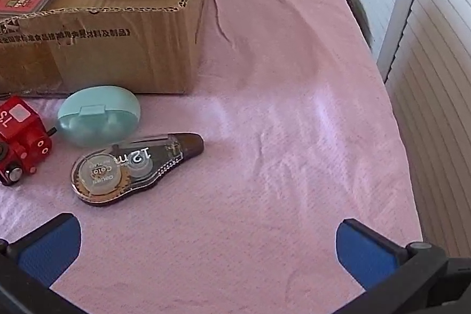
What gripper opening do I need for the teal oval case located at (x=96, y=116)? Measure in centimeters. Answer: 5.8 centimeters
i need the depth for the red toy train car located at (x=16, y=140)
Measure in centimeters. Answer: 24.3 centimeters
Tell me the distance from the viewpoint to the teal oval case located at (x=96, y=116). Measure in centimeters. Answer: 25.4 centimeters
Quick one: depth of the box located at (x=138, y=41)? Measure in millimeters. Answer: 251 millimeters
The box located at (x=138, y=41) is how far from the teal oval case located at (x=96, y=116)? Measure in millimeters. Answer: 56 millimeters
